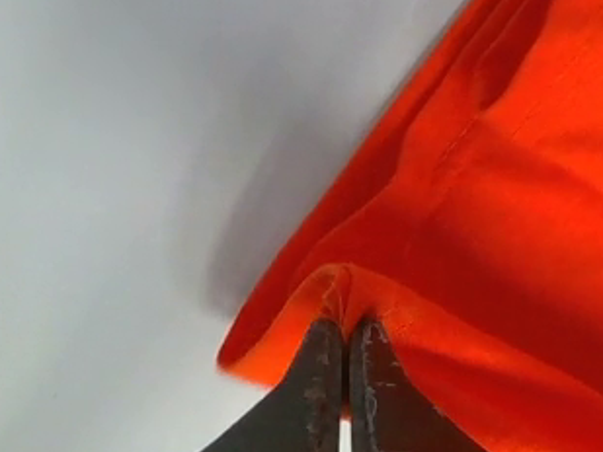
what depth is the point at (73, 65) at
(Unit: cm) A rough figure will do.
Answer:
approximately 17 centimetres
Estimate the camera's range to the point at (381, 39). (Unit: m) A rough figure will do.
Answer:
approximately 0.16 metres
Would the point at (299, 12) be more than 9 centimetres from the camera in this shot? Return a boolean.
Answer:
true
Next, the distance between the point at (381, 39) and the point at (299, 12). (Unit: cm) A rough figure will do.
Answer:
approximately 2 centimetres
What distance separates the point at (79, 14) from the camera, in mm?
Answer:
approximately 161 millimetres
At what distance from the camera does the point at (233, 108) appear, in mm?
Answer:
approximately 171 millimetres
